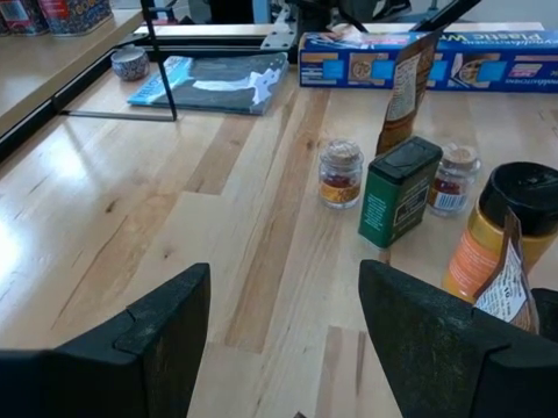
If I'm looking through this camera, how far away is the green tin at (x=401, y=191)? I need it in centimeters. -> 29.5 cm
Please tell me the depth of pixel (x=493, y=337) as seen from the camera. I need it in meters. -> 0.065 m
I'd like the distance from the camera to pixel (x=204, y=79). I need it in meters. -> 0.591 m
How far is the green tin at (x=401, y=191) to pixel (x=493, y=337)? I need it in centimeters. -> 24.0 cm
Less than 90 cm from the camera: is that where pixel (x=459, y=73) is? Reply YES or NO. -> YES
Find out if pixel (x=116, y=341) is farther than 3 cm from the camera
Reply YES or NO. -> YES
